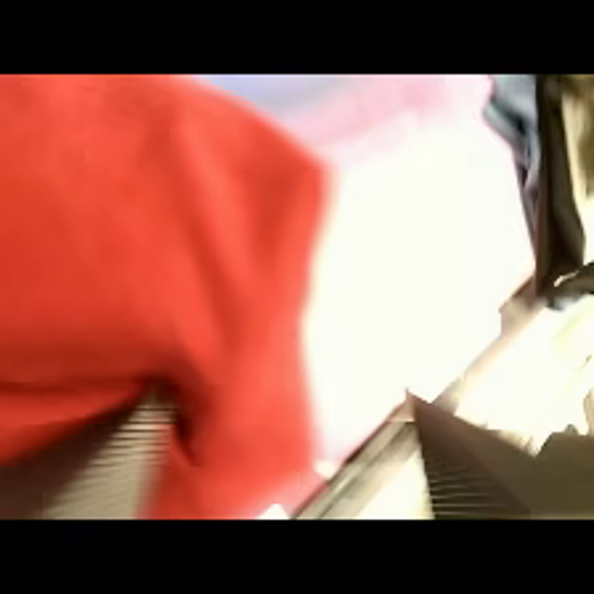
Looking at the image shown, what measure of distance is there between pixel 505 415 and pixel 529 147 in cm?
26.0

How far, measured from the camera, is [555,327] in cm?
68.3

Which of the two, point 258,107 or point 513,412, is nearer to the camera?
point 258,107

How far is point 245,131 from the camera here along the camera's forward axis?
40.1 cm

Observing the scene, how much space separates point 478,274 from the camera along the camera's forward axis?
582 mm

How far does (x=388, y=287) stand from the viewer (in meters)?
0.495

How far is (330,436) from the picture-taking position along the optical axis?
0.458 meters

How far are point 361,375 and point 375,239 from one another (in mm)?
103

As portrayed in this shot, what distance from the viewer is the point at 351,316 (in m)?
0.467

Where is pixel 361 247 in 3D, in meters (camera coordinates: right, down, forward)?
(0.063, -0.044, 0.474)

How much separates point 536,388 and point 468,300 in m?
0.156

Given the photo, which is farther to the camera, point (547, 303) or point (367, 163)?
point (547, 303)

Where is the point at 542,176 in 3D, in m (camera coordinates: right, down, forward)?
(0.260, -0.129, 0.624)

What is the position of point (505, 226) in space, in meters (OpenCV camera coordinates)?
(0.220, -0.078, 0.614)

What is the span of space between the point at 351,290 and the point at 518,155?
0.271 meters

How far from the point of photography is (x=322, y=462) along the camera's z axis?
452mm

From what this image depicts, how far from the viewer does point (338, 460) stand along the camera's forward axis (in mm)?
468

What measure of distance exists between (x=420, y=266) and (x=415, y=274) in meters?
0.010

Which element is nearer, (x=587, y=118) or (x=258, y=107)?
(x=258, y=107)

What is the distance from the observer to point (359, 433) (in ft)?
1.568
